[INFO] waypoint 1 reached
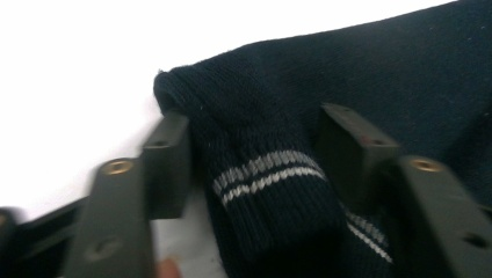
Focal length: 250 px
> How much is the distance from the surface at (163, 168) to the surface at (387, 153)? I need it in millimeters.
about 71 mm
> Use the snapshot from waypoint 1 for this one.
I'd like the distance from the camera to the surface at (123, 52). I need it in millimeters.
about 130 mm
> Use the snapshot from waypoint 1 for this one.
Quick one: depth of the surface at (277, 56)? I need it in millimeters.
about 141 mm
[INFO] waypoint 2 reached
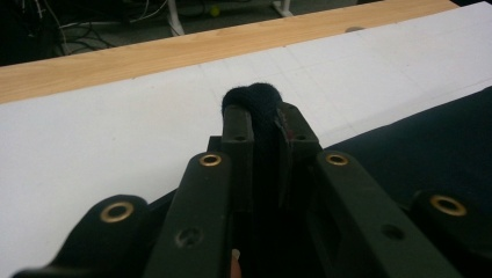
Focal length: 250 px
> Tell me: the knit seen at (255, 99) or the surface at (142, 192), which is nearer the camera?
the knit seen at (255, 99)
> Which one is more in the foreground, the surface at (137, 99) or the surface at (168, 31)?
the surface at (137, 99)
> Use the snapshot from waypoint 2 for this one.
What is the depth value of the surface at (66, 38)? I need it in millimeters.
about 1449 mm
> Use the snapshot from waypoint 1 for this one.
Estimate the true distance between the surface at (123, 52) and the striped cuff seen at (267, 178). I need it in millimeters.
about 101 mm
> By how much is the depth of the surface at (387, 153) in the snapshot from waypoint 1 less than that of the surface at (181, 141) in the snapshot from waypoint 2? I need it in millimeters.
164 mm
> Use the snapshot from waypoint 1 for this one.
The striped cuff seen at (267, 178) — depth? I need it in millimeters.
about 89 mm
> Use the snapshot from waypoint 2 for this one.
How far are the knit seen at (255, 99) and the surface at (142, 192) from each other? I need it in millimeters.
about 151 mm
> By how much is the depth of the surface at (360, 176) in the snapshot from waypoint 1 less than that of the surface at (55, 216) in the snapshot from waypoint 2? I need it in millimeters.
115 mm
